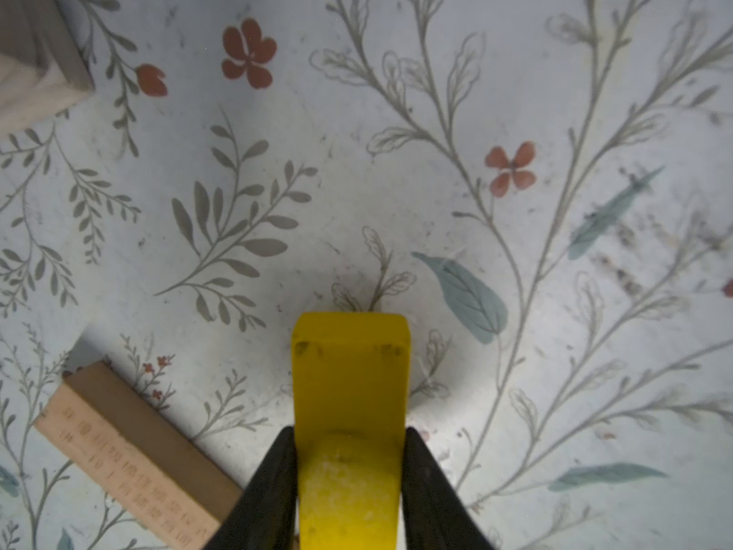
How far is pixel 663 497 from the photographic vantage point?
4.16 inches

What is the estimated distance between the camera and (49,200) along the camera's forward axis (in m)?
0.099

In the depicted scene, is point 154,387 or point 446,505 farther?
point 154,387

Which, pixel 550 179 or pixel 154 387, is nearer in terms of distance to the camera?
pixel 550 179

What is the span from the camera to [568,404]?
101 mm

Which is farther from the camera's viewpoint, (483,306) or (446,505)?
(483,306)

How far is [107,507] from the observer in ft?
0.418

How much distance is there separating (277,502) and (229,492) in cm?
6.2

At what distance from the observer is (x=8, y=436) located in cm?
12.3

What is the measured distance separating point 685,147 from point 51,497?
10.02 inches

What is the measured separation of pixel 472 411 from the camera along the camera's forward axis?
104 mm

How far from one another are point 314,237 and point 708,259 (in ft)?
0.361

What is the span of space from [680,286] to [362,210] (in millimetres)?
91

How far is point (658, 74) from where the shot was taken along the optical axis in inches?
3.15

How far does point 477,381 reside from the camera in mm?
102

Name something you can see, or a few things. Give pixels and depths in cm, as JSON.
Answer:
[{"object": "tan block", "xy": [131, 452], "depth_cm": 10.1}]

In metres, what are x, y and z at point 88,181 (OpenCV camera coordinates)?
(-0.092, -0.029, 0.097)

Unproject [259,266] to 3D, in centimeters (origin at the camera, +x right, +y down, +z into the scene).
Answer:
(-3.5, -0.3, 9.9)
